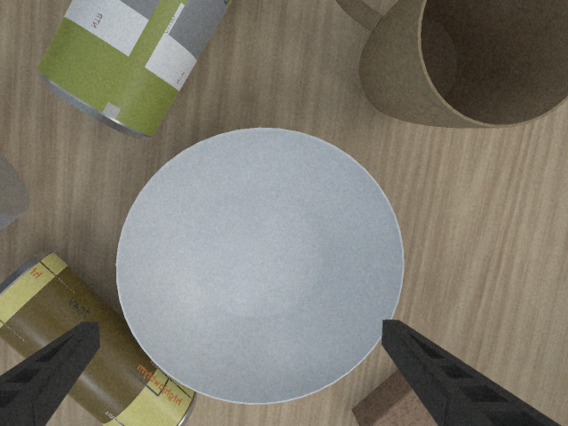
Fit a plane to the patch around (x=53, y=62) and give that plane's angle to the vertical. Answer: 54 deg.
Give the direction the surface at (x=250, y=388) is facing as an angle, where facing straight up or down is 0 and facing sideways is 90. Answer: 63 deg.
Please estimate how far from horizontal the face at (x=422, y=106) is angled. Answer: 89 deg.
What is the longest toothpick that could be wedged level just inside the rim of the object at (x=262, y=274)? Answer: 6 inches.
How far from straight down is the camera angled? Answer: 13 deg.
